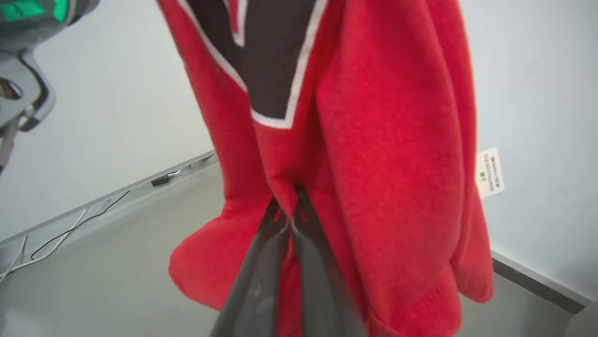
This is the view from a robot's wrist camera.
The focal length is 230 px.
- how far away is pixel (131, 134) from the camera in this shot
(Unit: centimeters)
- 59.2 cm
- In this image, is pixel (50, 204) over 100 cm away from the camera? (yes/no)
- No
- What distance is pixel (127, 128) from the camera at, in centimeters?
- 58.2 cm
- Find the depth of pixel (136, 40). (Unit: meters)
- 0.519 m
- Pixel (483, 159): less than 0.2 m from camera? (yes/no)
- No
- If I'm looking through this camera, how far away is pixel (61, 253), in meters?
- 0.567 m
